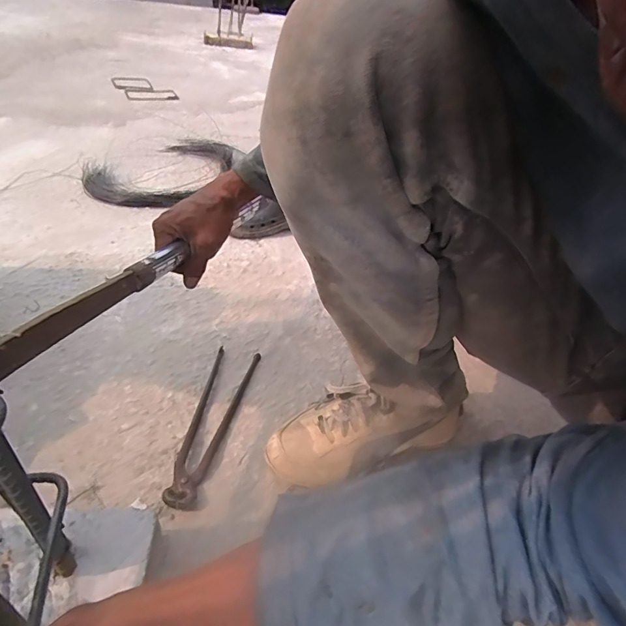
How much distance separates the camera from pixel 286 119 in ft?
0.686

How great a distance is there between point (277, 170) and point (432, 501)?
0.202 m

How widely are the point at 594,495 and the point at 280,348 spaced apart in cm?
51.6

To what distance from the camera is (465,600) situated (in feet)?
0.683

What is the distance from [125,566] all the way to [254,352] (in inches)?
13.66

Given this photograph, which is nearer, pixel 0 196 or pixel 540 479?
pixel 540 479

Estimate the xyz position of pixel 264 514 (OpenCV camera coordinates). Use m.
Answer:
(-0.052, 0.213, 0.444)

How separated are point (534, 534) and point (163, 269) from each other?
40.4 centimetres

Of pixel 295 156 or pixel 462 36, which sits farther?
pixel 295 156

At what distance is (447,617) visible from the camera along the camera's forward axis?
0.211 m

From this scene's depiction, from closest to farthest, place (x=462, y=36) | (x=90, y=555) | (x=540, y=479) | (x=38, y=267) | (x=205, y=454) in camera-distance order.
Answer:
1. (x=462, y=36)
2. (x=540, y=479)
3. (x=90, y=555)
4. (x=205, y=454)
5. (x=38, y=267)

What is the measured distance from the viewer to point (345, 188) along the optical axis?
0.216 metres

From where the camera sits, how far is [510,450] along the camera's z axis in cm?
25.2

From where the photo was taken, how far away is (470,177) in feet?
0.668

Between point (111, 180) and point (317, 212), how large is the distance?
103.5 cm

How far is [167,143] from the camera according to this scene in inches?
56.44

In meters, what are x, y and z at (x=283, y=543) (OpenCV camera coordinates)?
(-0.016, 0.126, 0.230)

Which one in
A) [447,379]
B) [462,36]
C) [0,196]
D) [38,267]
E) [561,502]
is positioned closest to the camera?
[462,36]

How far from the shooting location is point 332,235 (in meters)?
0.253

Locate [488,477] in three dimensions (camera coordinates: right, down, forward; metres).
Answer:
(0.099, 0.093, 0.237)

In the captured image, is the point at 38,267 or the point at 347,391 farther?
the point at 38,267

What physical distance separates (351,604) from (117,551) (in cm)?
23.9

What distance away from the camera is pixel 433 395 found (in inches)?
16.94
